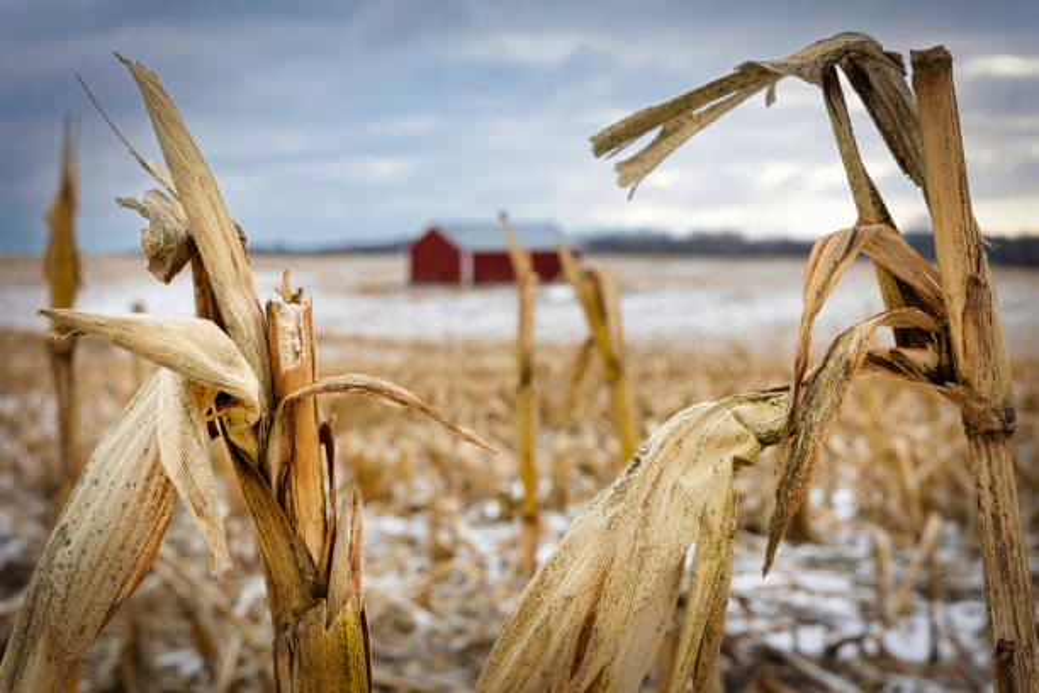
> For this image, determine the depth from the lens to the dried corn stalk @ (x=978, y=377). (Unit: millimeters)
560 millimeters
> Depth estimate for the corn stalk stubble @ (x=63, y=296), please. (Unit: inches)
47.4 inches
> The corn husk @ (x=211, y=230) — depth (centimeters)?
55.4 centimeters
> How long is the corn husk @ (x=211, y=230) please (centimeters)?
21.8 centimeters
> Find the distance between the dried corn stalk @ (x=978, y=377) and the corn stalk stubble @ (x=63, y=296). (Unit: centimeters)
107.6 centimeters
